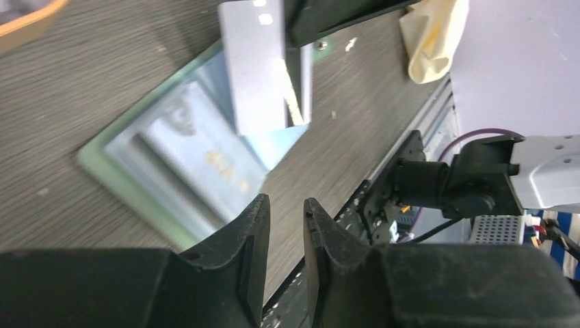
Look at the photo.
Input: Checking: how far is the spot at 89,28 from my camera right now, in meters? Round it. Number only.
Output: 0.16
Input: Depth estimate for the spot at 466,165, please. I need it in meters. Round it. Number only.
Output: 0.34
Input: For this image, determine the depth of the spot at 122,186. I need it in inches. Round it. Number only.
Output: 7
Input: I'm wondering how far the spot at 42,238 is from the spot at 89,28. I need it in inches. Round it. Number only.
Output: 4
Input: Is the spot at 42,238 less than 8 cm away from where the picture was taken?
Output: No
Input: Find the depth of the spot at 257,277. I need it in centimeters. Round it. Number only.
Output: 9
